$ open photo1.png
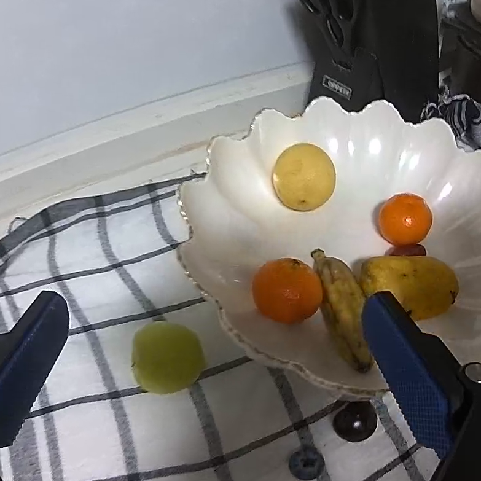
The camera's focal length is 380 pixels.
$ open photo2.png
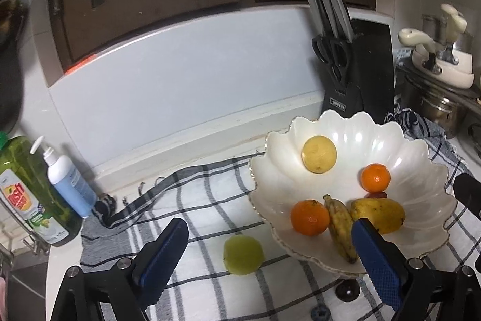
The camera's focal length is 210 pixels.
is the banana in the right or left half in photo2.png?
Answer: right
